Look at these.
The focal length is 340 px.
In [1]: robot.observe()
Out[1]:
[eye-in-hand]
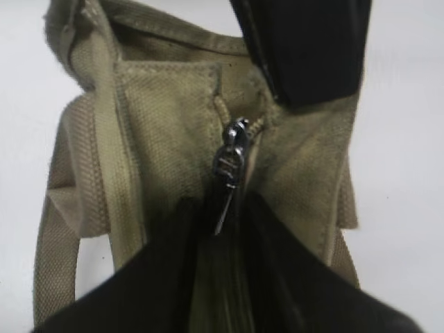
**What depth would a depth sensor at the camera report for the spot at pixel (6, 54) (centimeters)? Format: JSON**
{"result_cm": 29}

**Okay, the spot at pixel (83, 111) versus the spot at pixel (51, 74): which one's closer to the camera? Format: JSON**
{"result": "spot at pixel (83, 111)"}

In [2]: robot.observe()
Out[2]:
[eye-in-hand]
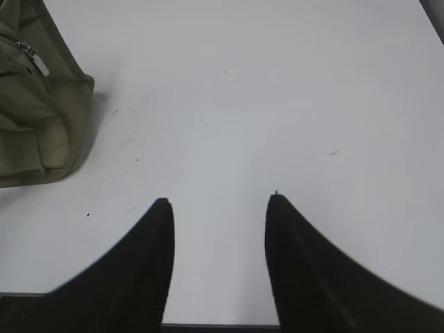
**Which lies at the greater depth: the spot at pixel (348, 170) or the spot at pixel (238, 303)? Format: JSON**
{"result": "spot at pixel (348, 170)"}

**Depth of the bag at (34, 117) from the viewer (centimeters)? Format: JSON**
{"result_cm": 36}

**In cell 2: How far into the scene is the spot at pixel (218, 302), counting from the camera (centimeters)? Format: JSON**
{"result_cm": 30}

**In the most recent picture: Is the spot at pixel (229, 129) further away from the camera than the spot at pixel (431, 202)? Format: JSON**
{"result": true}

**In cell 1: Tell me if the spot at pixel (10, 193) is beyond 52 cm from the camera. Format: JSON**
{"result": false}

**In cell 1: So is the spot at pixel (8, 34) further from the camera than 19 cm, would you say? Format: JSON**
{"result": true}

